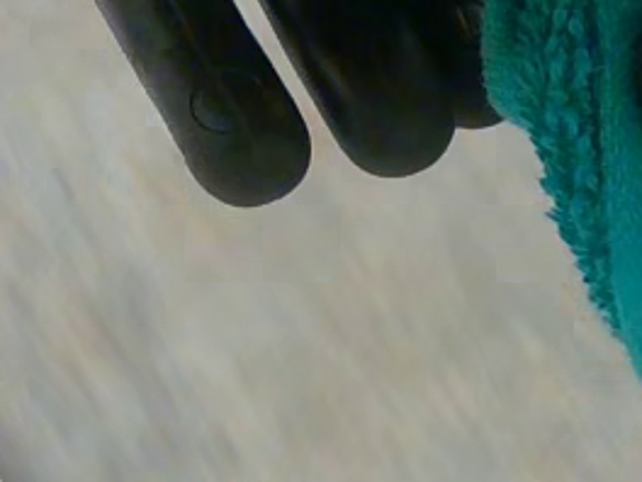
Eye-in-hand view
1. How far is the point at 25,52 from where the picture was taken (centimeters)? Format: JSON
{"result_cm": 63.6}
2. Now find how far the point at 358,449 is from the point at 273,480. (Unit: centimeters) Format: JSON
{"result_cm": 5.4}
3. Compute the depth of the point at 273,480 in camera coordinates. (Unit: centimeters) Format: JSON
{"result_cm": 58.9}
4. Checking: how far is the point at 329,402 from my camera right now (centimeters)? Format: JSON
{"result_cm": 58.5}
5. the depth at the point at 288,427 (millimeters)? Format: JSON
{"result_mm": 589}
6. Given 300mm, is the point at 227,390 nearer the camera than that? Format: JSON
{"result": false}
